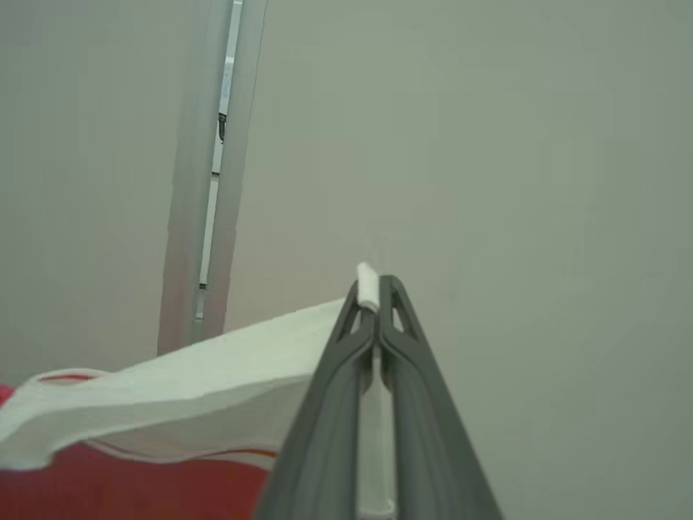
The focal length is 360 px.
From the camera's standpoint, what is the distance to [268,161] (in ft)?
1.251

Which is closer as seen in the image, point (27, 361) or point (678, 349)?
point (678, 349)

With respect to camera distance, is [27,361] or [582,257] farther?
[27,361]

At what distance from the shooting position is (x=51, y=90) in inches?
15.18

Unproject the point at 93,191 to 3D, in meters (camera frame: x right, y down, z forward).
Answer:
(-0.275, -0.074, 0.394)

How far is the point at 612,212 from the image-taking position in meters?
0.354

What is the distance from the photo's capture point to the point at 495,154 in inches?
14.21

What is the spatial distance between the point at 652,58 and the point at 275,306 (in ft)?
1.559

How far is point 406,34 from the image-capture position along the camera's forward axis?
359mm

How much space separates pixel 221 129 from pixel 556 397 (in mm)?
469

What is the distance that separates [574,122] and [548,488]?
0.410 meters

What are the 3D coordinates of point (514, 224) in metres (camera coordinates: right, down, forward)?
(0.177, -0.037, 0.365)

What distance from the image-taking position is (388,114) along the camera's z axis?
1.206 ft

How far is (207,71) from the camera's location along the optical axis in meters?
0.372

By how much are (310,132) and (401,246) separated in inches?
6.08

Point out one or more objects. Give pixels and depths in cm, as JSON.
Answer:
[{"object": "pale upright post", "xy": [203, 180], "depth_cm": 38.5}]

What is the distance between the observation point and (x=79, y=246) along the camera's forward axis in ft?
1.317
